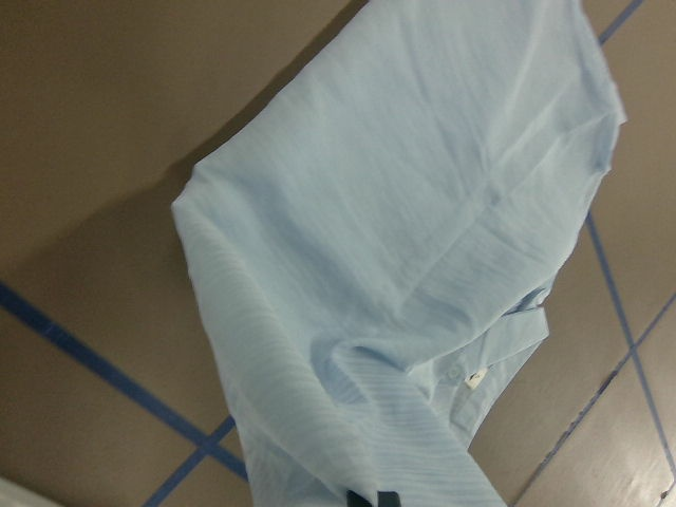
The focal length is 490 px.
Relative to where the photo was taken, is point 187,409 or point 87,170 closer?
point 87,170

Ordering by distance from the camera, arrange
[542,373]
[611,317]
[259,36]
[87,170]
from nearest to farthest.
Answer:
[87,170]
[259,36]
[542,373]
[611,317]

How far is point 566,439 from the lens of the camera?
20.18 inches

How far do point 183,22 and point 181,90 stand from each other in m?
0.029

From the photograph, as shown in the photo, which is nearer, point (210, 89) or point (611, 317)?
point (210, 89)

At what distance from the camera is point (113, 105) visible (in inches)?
8.45

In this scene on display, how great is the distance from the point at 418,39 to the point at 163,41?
0.136 meters

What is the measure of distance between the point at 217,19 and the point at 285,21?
3.4 cm

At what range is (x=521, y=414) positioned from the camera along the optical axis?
46.1 cm

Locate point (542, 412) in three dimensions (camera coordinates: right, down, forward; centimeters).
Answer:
(19.9, 15.2, 47.9)

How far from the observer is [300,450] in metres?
0.154

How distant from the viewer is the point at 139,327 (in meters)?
0.244

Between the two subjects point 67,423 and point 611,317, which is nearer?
point 67,423

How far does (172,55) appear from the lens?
221 mm

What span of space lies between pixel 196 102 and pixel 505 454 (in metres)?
0.412

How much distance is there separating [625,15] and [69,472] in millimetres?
495

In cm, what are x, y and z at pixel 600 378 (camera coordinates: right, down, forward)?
(28.0, 13.1, 52.4)

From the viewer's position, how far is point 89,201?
218 millimetres

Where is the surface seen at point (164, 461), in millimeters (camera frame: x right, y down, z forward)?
(-96, 113, 271)

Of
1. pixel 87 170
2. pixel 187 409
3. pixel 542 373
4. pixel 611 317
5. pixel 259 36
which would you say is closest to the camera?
pixel 87 170

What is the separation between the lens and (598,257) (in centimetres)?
46.2

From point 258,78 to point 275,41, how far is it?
0.80 inches

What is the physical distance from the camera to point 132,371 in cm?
24.9
